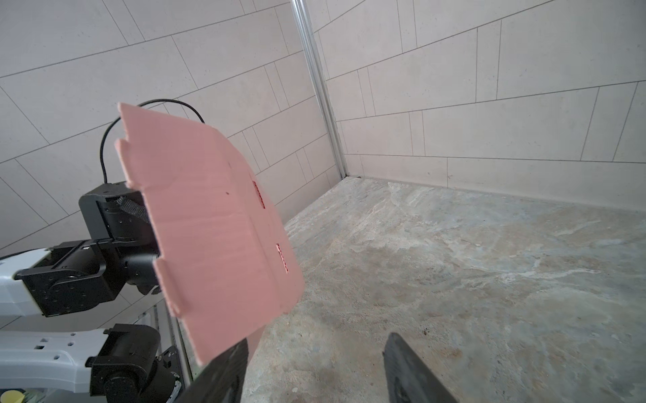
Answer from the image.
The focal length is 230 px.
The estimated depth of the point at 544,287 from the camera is 0.344 m.
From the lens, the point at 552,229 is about 0.417 m away.
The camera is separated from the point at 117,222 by 0.254 m.
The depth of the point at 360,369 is 0.341 m.
